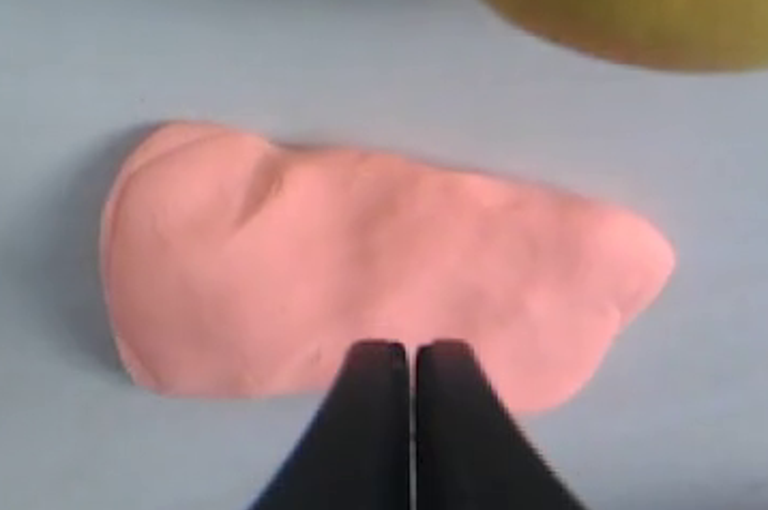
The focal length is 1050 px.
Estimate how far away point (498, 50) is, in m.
0.149
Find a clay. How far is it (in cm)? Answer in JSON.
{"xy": [256, 253], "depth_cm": 15.1}
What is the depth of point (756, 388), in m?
0.164
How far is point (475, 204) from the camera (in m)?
0.149
